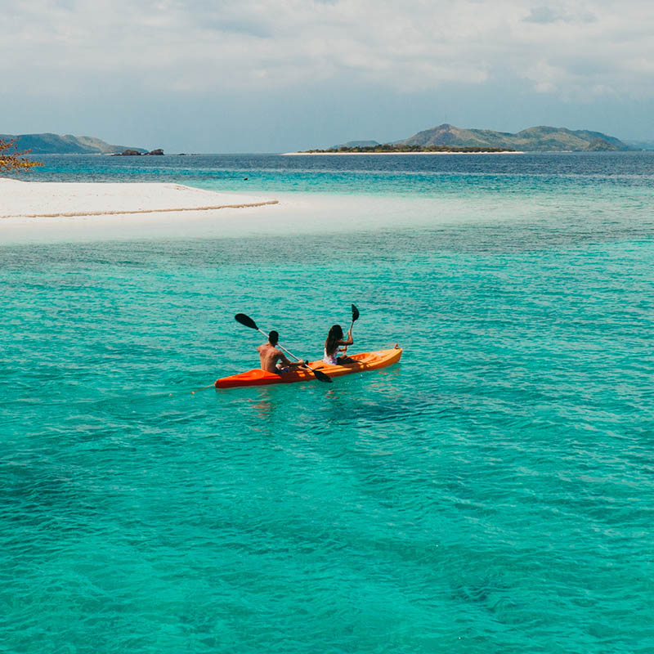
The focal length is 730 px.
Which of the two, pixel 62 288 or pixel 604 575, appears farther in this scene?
pixel 62 288

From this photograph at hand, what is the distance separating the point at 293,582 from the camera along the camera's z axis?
10109 millimetres

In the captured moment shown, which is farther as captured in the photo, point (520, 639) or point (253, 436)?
point (253, 436)

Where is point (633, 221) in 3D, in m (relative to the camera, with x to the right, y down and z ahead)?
(22.28, -7.63, 52.91)

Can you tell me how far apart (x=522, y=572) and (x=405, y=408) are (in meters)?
6.59

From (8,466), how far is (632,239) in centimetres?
3888

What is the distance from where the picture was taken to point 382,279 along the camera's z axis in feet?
103

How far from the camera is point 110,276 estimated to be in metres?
31.8

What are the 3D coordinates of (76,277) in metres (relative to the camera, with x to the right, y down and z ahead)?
(-10.85, -2.14, 31.55)

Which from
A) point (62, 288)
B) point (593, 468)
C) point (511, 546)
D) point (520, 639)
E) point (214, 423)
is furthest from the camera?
point (62, 288)

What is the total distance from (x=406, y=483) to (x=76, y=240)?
33.7 meters

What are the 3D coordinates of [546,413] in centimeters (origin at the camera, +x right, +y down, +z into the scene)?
(484, 190, 1606)

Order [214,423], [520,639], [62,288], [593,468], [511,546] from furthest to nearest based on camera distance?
1. [62,288]
2. [214,423]
3. [593,468]
4. [511,546]
5. [520,639]

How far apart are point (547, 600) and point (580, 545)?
1549 millimetres

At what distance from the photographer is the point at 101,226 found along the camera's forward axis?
4741 cm

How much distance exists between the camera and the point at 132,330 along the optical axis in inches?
908

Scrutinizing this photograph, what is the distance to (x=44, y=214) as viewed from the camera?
5034 centimetres

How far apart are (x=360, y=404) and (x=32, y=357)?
951 centimetres

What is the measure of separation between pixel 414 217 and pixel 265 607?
1911 inches

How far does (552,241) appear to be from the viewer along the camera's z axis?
42.6 metres

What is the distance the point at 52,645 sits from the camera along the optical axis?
894 centimetres

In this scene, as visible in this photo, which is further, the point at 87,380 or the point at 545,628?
the point at 87,380

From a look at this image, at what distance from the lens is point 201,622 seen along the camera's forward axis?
9375mm
